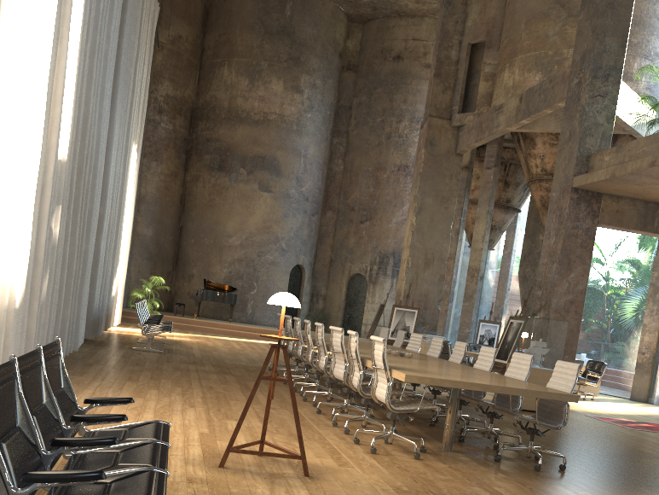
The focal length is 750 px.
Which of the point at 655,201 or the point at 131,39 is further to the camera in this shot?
the point at 131,39

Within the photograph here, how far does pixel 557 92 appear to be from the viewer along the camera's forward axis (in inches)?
597

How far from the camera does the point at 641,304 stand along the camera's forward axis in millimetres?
36202

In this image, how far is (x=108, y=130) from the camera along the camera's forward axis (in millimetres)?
13715

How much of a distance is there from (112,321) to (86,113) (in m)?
8.63

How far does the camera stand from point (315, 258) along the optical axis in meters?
27.8

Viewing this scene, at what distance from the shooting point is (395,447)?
689cm

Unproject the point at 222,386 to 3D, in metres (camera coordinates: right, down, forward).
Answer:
(-1.42, 1.83, 9.82)

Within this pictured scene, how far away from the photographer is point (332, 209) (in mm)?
28201

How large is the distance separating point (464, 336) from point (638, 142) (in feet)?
27.2

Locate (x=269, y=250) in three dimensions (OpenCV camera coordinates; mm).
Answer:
(-2028, 121, 25732)

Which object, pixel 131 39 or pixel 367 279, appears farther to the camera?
pixel 367 279

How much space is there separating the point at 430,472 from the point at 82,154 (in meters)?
6.32

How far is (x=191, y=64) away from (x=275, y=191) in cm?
525

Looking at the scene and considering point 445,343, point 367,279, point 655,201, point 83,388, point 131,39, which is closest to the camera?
point 83,388

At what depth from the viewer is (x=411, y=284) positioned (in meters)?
18.5

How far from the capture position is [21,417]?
2962mm

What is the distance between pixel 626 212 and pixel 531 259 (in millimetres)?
7325

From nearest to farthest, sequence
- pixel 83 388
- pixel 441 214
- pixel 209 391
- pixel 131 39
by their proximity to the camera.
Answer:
1. pixel 83 388
2. pixel 209 391
3. pixel 131 39
4. pixel 441 214

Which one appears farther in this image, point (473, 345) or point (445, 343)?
point (473, 345)

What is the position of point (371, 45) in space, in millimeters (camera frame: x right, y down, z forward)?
(1477, -7049, 28124)

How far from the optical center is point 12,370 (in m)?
2.97

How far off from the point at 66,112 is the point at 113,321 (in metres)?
10.0
